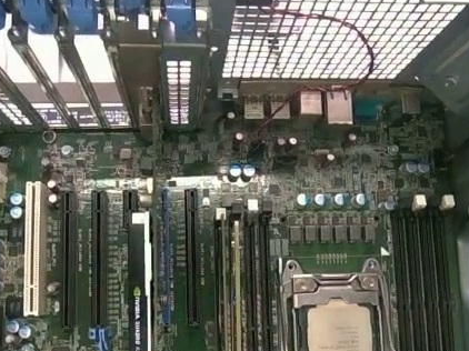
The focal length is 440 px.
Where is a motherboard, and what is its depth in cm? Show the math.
Pixel: (167, 270)
Endpoints: (5, 316), (457, 287)
Apparent size = √((457 - 5)² + (316 - 287)²) = 453 px
Actual size ≈ 30.5 cm
Distance = focal length × actual size / apparent size = 440 × 30.5 / 453 = 29.6 cm
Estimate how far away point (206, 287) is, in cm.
29.6
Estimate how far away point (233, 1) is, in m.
0.186
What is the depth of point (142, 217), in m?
0.237
